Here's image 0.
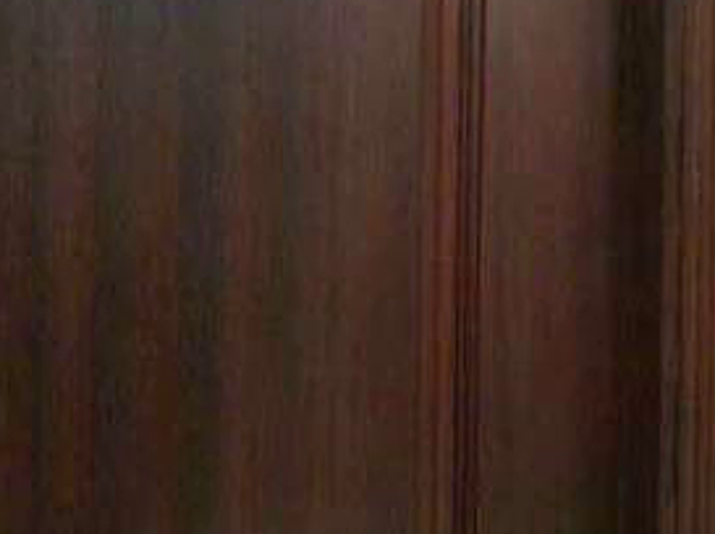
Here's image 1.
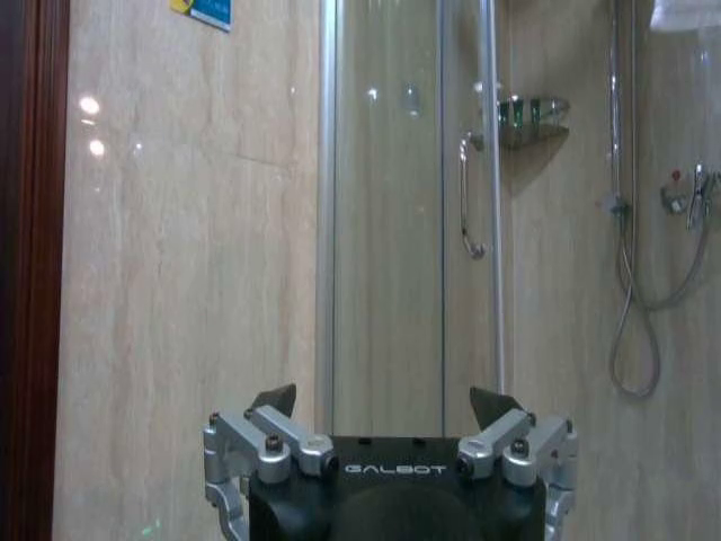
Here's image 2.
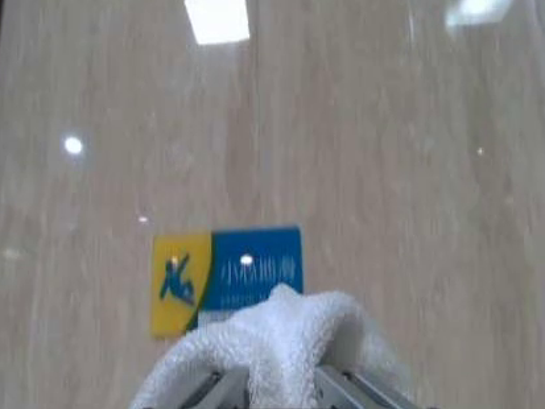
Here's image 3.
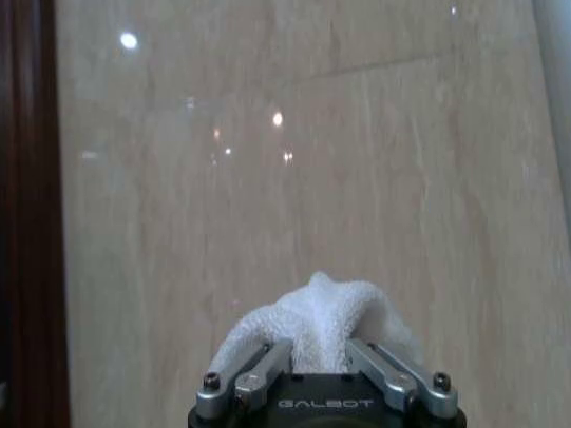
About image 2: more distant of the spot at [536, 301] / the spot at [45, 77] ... The spot at [45, 77].
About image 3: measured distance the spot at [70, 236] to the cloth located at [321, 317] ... 27.6 centimeters.
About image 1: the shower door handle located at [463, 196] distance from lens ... 57.2 centimeters.
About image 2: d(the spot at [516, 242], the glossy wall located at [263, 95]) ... 19.1 centimeters.
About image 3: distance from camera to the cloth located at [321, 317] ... 16.4 centimeters.
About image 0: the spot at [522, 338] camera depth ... 63.1 centimeters.
